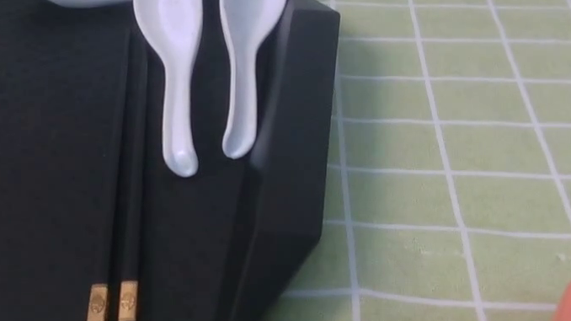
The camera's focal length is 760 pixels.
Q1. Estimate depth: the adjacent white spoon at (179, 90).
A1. 384 millimeters.

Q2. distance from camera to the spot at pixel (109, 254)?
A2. 309 millimeters.

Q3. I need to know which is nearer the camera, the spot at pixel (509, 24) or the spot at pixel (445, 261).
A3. The spot at pixel (445, 261).

